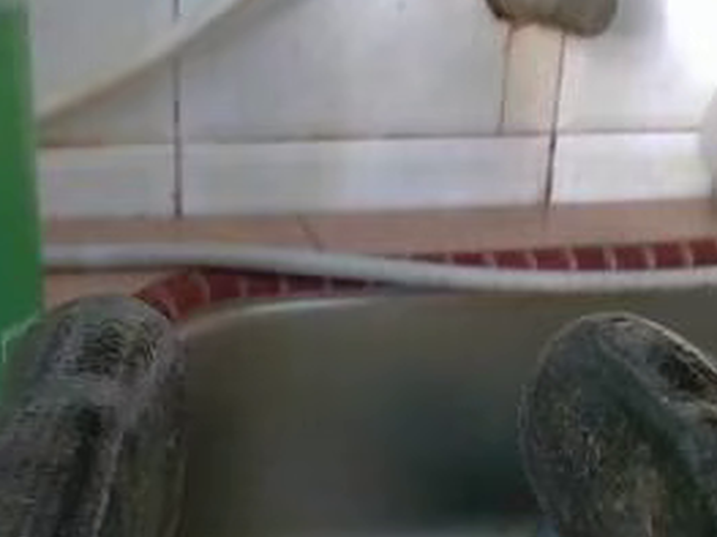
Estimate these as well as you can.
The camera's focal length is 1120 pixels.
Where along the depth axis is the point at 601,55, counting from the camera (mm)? 548
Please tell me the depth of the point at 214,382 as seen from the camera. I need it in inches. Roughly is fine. 17
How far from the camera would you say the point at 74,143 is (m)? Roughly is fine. 0.49
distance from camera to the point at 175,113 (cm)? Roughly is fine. 50
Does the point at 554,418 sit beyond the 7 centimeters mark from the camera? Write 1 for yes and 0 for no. 1
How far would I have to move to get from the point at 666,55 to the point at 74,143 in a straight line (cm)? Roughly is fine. 29
